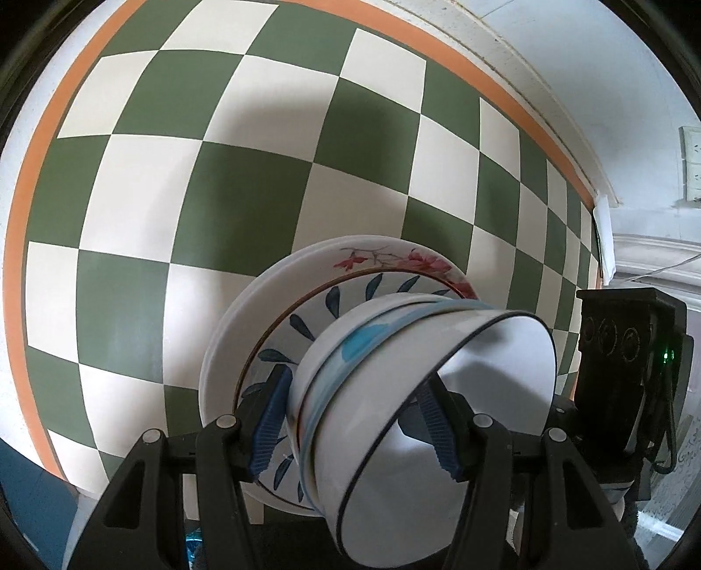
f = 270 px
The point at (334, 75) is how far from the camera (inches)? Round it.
6 in.
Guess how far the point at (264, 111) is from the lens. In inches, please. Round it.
5 in.
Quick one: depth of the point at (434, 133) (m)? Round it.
0.19 m.
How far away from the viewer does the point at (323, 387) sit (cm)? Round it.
9 cm.
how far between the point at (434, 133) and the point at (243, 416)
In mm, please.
237 mm.
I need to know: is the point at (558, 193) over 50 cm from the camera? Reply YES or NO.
NO.
